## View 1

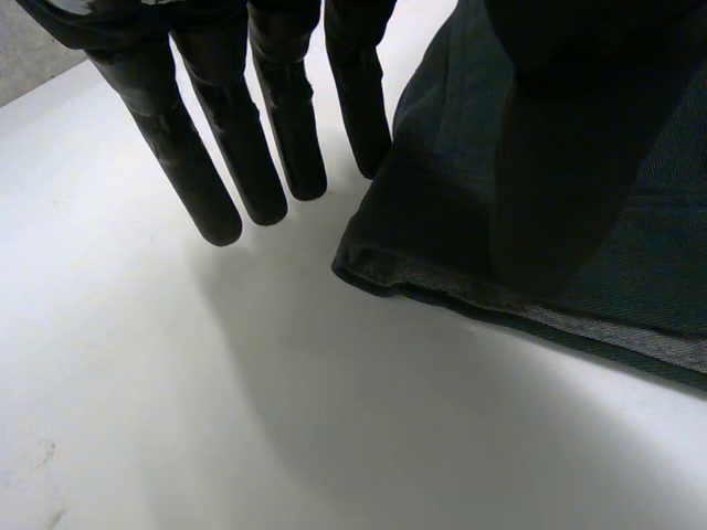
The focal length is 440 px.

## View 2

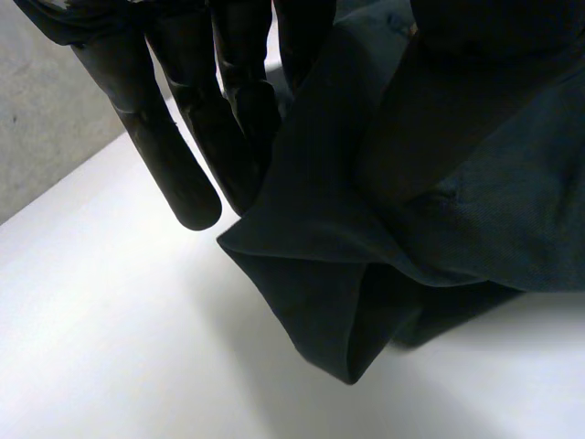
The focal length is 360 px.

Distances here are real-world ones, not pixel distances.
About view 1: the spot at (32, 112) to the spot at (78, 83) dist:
6.0 centimetres
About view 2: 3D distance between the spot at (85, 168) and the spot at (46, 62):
15.4 centimetres
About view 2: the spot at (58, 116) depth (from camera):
53.1 centimetres
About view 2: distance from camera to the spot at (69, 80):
52.6 centimetres
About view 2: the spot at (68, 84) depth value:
52.6 centimetres
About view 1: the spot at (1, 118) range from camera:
49.6 centimetres
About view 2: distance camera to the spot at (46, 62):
50.3 centimetres
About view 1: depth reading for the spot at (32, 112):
48.4 centimetres
